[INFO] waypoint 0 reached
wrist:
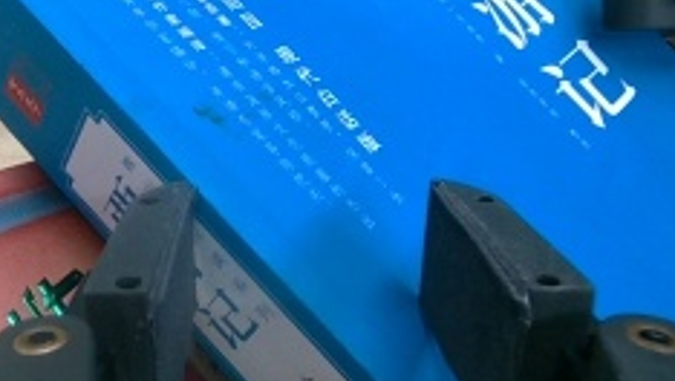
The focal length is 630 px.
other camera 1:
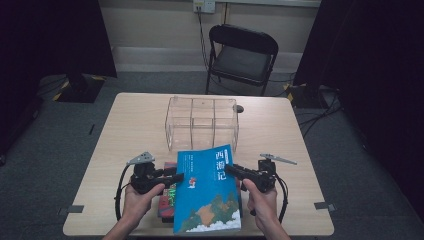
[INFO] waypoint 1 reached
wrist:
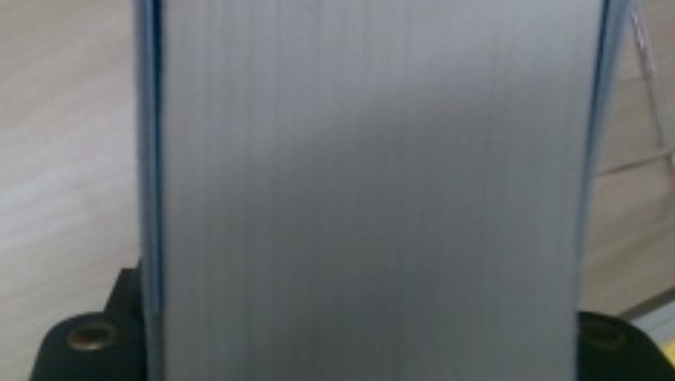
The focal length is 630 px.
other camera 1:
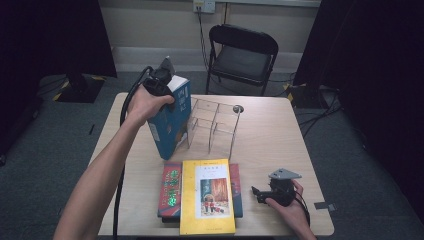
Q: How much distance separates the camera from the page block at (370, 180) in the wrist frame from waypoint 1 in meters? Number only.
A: 0.061
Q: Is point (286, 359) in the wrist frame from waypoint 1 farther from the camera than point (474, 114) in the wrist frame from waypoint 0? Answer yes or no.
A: No
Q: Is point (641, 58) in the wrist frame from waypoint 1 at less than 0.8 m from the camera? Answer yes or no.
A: Yes
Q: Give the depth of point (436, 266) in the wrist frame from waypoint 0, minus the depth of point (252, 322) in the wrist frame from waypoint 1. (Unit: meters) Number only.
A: 0.035
